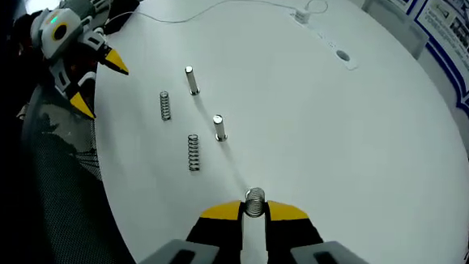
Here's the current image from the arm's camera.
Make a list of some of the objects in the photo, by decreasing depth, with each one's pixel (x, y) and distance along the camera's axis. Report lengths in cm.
1. white power adapter: [300, 15]; 40.6 cm
2. white power strip: [344, 57]; 38.2 cm
3. silver metal pin: [194, 90]; 27.1 cm
4. silver metal pin: [218, 121]; 19.8 cm

